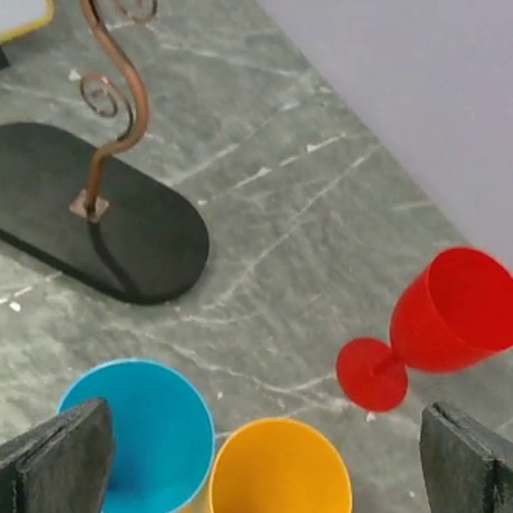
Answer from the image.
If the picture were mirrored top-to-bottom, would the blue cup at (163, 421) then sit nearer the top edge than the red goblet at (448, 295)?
yes

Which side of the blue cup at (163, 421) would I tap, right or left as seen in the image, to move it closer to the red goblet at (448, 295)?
left

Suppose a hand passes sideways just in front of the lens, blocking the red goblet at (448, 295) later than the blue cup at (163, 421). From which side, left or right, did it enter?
left

